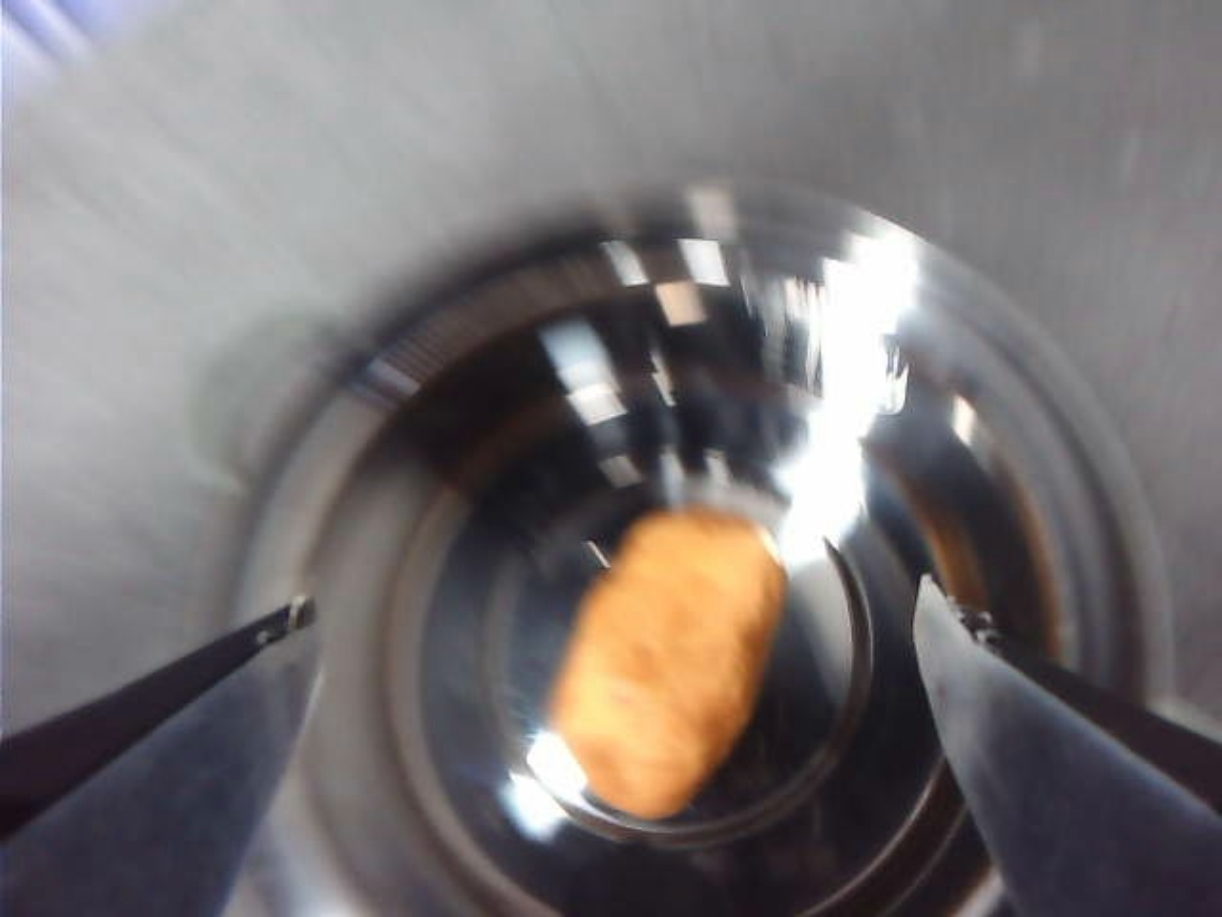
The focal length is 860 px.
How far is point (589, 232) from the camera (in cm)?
24.6
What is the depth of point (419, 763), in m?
0.27
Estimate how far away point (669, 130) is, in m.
0.44
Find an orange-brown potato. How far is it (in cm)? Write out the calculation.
Position in the image: (655, 688)
Edges: (616, 805), (717, 510)
Span in pixels = sqrt((717 - 616)^2 + (805 - 510)^2) = 312 px
Actual span: about 8.9 cm
Distance = focal length * actual span / span in pixels = 860 * 8.9 / 312 = 24.5 cm
